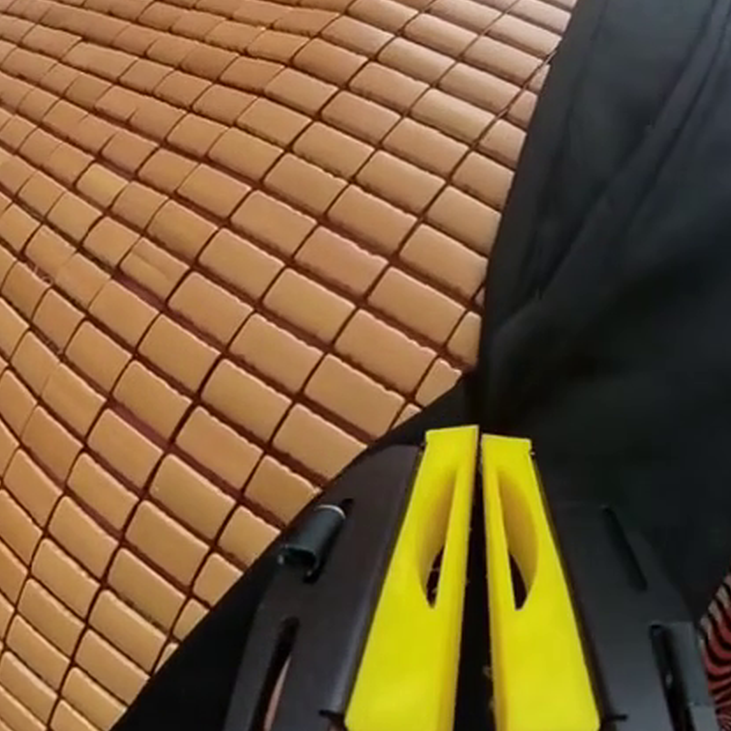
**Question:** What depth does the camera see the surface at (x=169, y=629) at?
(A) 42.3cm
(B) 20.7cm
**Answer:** B

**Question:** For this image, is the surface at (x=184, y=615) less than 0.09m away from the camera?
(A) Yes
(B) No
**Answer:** B

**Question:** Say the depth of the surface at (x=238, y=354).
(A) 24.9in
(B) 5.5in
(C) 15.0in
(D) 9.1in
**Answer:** D

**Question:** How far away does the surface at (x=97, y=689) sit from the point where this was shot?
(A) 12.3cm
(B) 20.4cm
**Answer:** B

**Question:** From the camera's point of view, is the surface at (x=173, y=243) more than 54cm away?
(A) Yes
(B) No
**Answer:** B

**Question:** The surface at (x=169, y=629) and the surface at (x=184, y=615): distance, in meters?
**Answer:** 0.011m.

